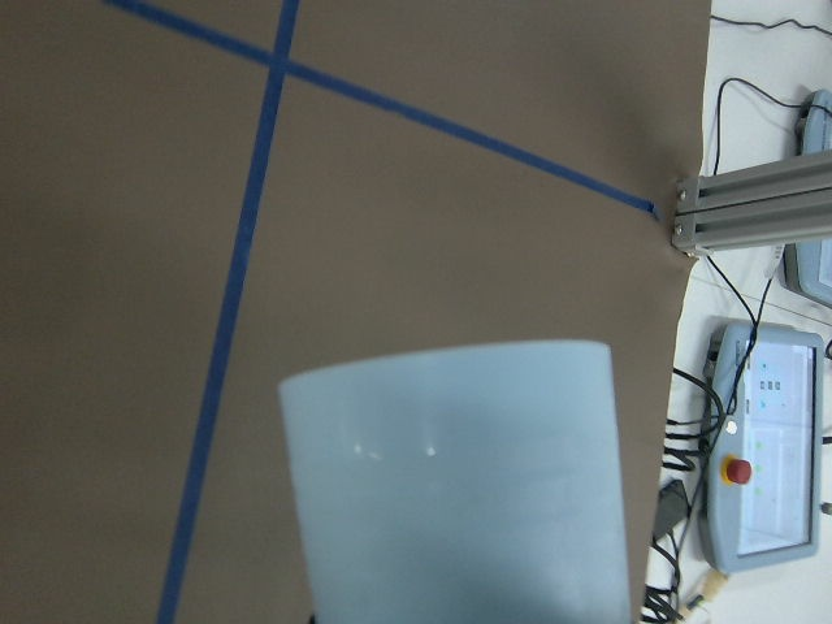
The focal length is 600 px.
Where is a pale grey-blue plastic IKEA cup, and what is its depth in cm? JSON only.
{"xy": [458, 471], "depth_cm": 10.9}
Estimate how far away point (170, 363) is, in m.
0.336
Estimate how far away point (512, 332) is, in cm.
45.7
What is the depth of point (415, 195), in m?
0.417
